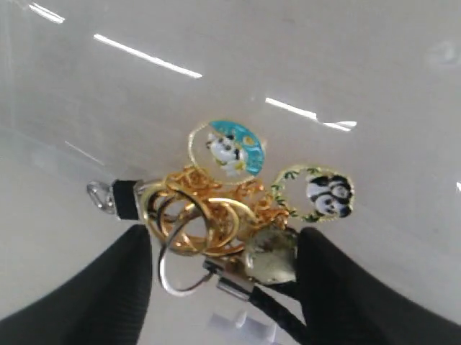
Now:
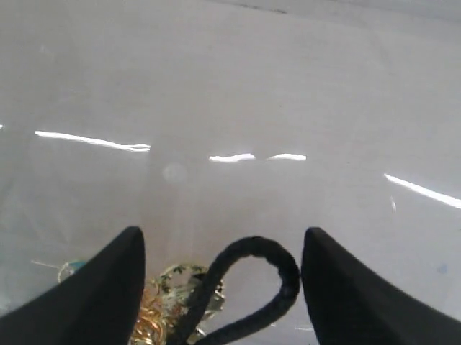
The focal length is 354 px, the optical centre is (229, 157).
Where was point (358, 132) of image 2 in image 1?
out of view
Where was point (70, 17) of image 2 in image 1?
out of view
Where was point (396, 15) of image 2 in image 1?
out of view
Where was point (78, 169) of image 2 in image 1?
[207, 24]
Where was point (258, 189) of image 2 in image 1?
[439, 104]
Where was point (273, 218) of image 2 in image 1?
[442, 147]
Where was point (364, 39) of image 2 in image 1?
out of view
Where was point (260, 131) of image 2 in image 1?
out of view
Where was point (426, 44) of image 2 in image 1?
out of view
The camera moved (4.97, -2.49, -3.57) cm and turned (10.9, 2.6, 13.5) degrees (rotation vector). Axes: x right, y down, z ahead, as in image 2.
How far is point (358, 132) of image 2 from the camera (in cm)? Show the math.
Match in image 1: out of view, so can't triangulate
Depth by eye ~ 15.8 cm
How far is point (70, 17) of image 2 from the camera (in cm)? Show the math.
Match in image 1: out of view, so can't triangulate
Depth by eye ~ 15.7 cm
